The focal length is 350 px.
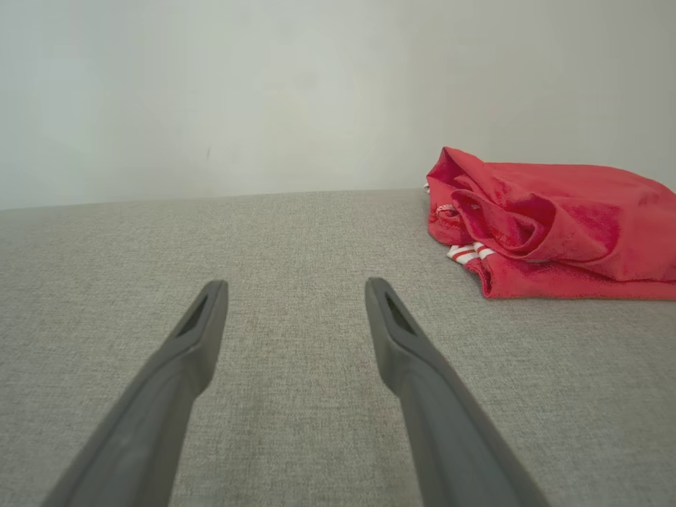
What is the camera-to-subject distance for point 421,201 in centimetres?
33.2

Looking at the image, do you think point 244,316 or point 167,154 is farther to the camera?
point 167,154

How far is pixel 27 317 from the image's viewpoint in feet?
0.61

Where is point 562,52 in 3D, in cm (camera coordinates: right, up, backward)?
(27.5, 24.6, -43.4)

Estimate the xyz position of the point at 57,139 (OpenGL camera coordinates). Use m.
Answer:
(-0.395, 0.162, -0.443)

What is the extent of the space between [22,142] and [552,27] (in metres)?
0.71

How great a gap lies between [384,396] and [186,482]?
0.09 metres

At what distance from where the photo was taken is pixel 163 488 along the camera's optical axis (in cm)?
5.9

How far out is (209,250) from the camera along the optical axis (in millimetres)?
246

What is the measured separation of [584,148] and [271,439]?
0.57m

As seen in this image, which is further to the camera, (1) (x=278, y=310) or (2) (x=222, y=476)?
(1) (x=278, y=310)

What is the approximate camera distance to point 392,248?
251 millimetres

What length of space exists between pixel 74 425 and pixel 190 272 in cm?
10.8

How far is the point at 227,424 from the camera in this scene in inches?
5.54

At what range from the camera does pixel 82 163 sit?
0.46 meters

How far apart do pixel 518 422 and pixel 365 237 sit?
0.500 feet

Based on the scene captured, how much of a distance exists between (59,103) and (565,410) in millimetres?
603

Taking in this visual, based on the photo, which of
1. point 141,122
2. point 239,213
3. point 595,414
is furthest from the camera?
point 141,122

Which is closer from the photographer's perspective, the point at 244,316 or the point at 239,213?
the point at 244,316

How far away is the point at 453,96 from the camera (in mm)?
455

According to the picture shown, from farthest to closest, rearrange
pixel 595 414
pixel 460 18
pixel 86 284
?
pixel 460 18, pixel 86 284, pixel 595 414

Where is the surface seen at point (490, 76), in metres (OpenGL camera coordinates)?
(0.191, 0.222, -0.445)

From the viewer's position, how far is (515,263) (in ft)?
0.68
